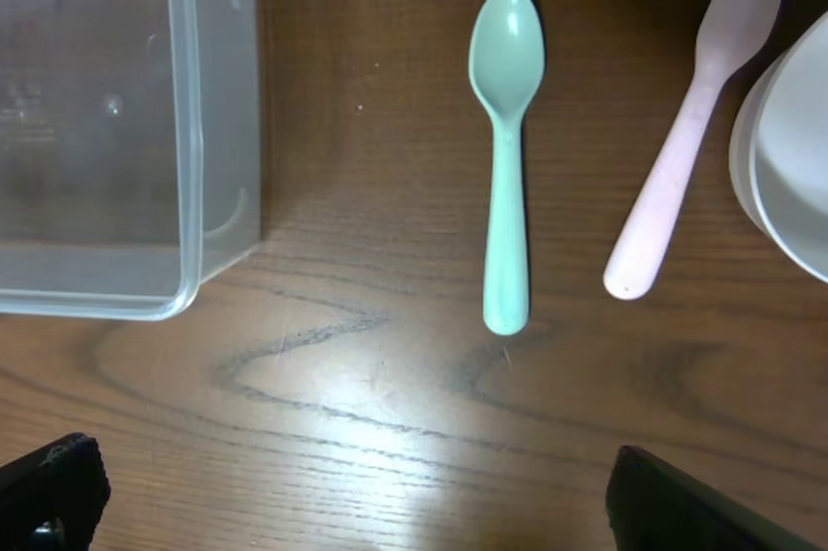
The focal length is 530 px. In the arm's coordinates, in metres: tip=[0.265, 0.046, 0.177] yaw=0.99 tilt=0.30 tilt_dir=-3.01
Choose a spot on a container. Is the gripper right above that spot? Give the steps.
Container: pixel (47, 119)
Where the gripper would land: (420, 285)
Gap right in the picture: about -0.215 m
Gap up in the picture: about 0.086 m
Picture right, in the arm's axes = (cos(yaw), sin(yaw)) = (cos(0.99), sin(0.99)) = (0.549, 0.836)
Picture up, in the arm's axes = (-sin(yaw), cos(yaw)) = (-0.836, 0.549)
Move = gap right * picture right + gap up * picture up = -0.215 * (0.549, 0.836) + 0.086 * (-0.836, 0.549) = (-0.190, -0.133) m
New position = tip + move = (0.265, 0.046) + (-0.190, -0.133) = (0.075, -0.087) m
Distance to move = sqrt((-0.190)^2 + (-0.133)^2) = 0.232 m
Lined up (within 0.02 m)? 0.232 >= 0.02, so no
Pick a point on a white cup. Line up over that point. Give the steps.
White cup: pixel (802, 130)
Where the gripper would land: (420, 285)
Gap right in the picture: about 0.160 m
Gap up in the picture: about 0.077 m
Picture right, in the arm's axes = (cos(yaw), sin(yaw)) = (cos(0.99), sin(0.99)) = (0.549, 0.836)
Picture up, in the arm's axes = (-sin(yaw), cos(yaw)) = (-0.836, 0.549)
Move = gap right * picture right + gap up * picture up = 0.160 * (0.549, 0.836) + 0.077 * (-0.836, 0.549) = (0.023, 0.176) m
New position = tip + move = (0.265, 0.046) + (0.023, 0.176) = (0.288, 0.222) m
Distance to move = sqrt(0.023^2 + 0.176^2) = 0.177 m
Lined up already (within 0.02 m)? 0.177 >= 0.02, so no
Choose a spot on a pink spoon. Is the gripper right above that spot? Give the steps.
Pink spoon: pixel (740, 38)
Where the gripper would land: (420, 285)
Gap right in the picture: about 0.128 m
Gap up in the picture: about 0.113 m
Picture right, in the arm's axes = (cos(yaw), sin(yaw)) = (cos(0.99), sin(0.99)) = (0.549, 0.836)
Picture up, in the arm's axes = (-sin(yaw), cos(yaw)) = (-0.836, 0.549)
Move = gap right * picture right + gap up * picture up = 0.128 * (0.549, 0.836) + 0.113 * (-0.836, 0.549) = (-0.024, 0.169) m
New position = tip + move = (0.265, 0.046) + (-0.024, 0.169) = (0.241, 0.215) m
Distance to move = sqrt((-0.024)^2 + 0.169^2) = 0.171 m
Lined up (within 0.02 m)? 0.171 >= 0.02, so no
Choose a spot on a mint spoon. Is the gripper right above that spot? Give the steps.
Mint spoon: pixel (506, 51)
Where the gripper would land: (420, 285)
Gap right in the picture: about 0.035 m
Gap up in the picture: about 0.110 m
Picture right, in the arm's axes = (cos(yaw), sin(yaw)) = (cos(0.99), sin(0.99)) = (0.549, 0.836)
Picture up, in the arm's axes = (-sin(yaw), cos(yaw)) = (-0.836, 0.549)
Move = gap right * picture right + gap up * picture up = 0.035 * (0.549, 0.836) + 0.110 * (-0.836, 0.549) = (-0.073, 0.090) m
New position = tip + move = (0.265, 0.046) + (-0.073, 0.090) = (0.192, 0.136) m
Distance to move = sqrt((-0.073)^2 + 0.090^2) = 0.116 m
Lined up (within 0.02 m)? 0.116 >= 0.02, so no
